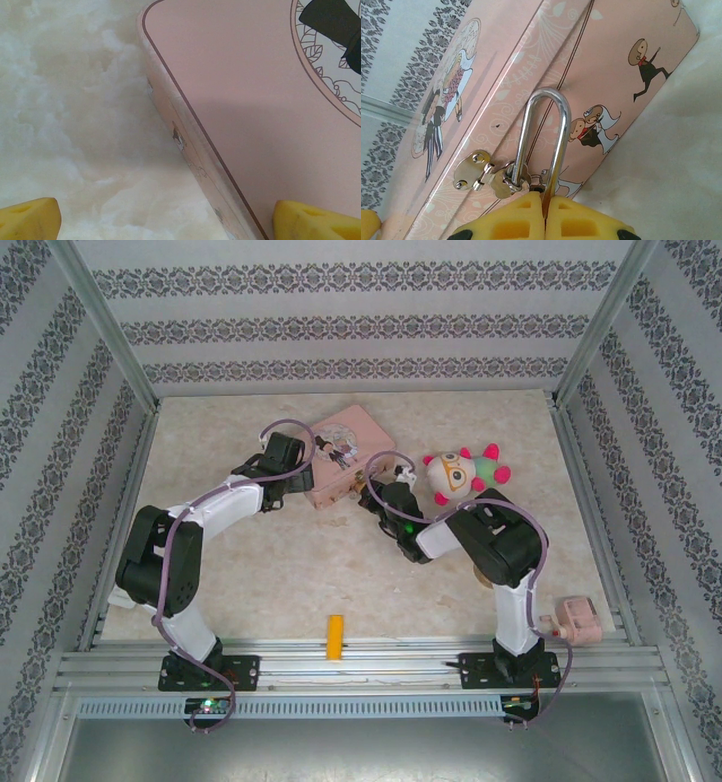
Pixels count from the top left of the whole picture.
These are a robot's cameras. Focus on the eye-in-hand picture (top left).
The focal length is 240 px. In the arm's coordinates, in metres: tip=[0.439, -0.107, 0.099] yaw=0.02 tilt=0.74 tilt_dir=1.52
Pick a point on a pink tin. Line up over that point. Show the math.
Pink tin: at (246, 111)
Going straight down, the gripper lands at: (158, 203)
Gap right in the image ≈ 0.037 m
Gap up in the image ≈ 0.043 m
Image right, in the arm's axes = (cos(yaw), sin(yaw)) = (cos(0.02), sin(0.02)) = (1.000, 0.020)
Image up, in the arm's axes = (-sin(yaw), cos(yaw)) = (-0.020, 1.000)
Move = gap right × image right + gap up × image up = 0.037 × (1.000, 0.020) + 0.043 × (-0.020, 1.000) = (0.036, 0.044) m
Target = tip + move = (0.439, -0.107) + (0.036, 0.044) = (0.475, -0.063) m
Distance to move = √(0.036² + 0.044²) = 0.057 m
Lined up before moving (within 0.02 m)? 0.057 ≥ 0.02, so no
